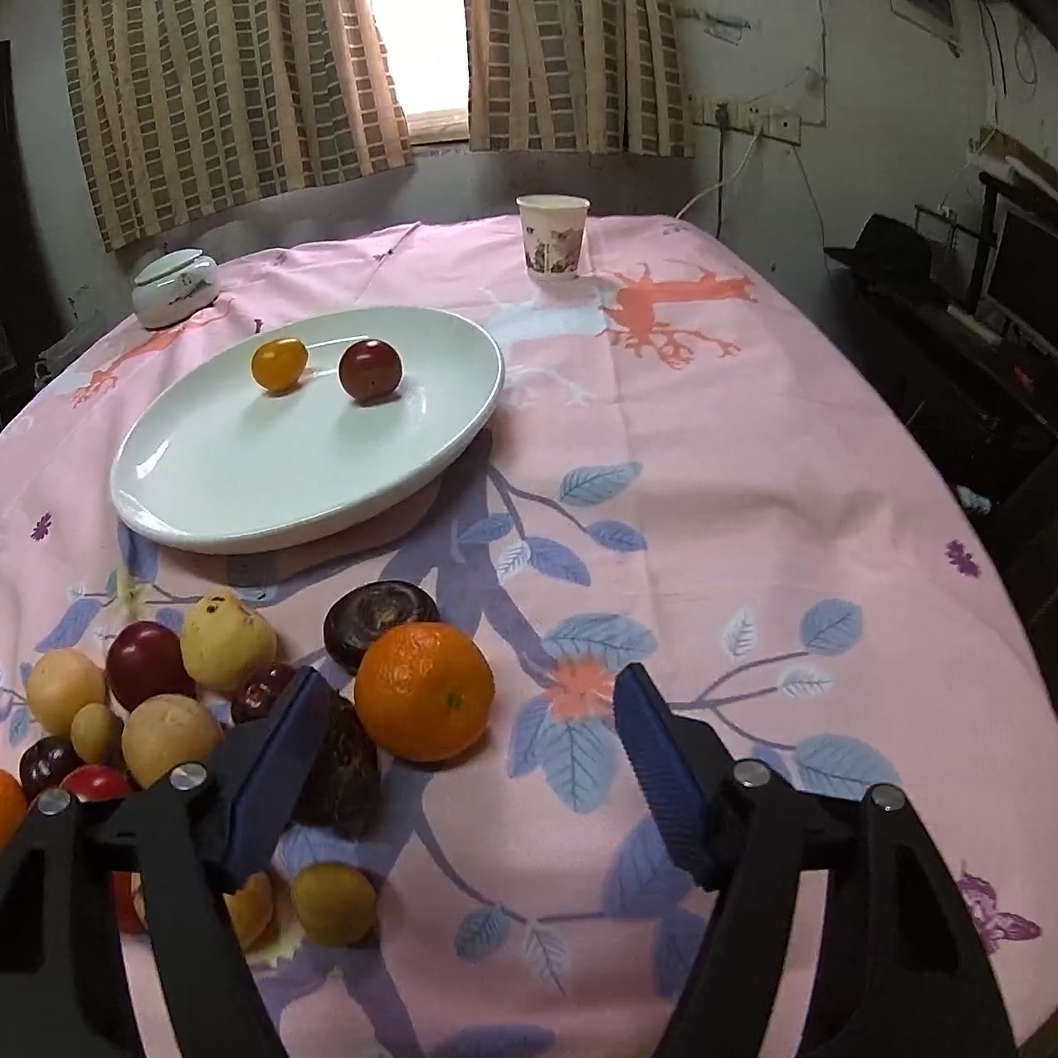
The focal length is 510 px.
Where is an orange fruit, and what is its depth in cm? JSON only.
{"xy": [426, 690], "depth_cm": 14.6}
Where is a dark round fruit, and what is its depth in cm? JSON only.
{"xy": [375, 608], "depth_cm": 19.1}
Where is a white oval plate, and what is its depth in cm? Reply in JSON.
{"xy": [222, 465], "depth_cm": 29.3}
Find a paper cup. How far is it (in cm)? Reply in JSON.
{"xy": [550, 219], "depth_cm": 41.2}
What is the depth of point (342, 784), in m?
0.133
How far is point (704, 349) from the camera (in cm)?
32.8
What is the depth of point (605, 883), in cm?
12.5
